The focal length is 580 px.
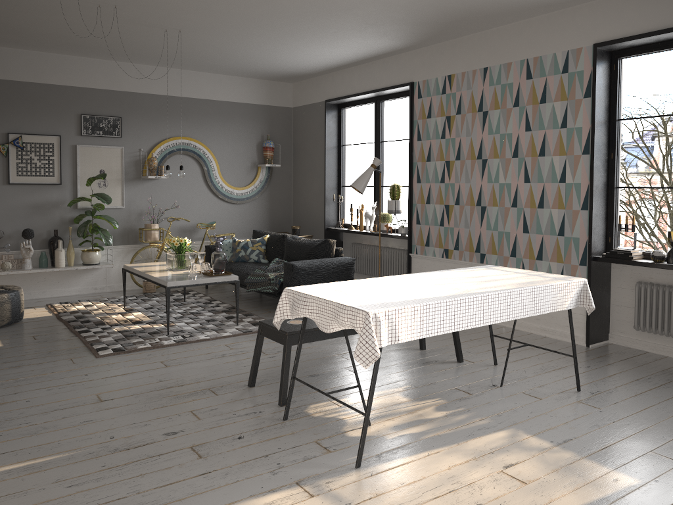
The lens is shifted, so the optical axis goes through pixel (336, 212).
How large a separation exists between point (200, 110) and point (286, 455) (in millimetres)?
6131

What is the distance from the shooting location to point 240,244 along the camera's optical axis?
751 centimetres

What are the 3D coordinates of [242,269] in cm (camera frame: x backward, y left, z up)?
(-703, 114, -69)

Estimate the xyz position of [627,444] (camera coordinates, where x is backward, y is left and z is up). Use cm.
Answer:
(-315, -158, -126)

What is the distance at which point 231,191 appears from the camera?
28.0ft

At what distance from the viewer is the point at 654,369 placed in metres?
4.47

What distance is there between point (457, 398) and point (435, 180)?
3.22 meters

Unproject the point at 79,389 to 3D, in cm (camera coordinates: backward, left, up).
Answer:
(-395, 175, -120)

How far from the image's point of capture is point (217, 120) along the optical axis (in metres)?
8.40

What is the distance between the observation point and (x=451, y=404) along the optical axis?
3725 millimetres

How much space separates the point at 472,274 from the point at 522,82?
2.47 m

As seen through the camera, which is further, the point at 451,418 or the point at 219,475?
the point at 451,418

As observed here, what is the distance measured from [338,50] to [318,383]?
4.18m

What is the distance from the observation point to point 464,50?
245 inches

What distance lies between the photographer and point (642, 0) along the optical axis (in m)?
4.67

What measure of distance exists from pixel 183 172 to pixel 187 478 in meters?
3.83

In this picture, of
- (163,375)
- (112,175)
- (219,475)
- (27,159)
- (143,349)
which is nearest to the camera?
(219,475)

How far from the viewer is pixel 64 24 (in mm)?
5849

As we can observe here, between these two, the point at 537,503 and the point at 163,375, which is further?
the point at 163,375

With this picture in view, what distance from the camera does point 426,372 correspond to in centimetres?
436

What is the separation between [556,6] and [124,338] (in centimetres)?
485

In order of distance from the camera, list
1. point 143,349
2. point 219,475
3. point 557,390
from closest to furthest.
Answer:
point 219,475
point 557,390
point 143,349
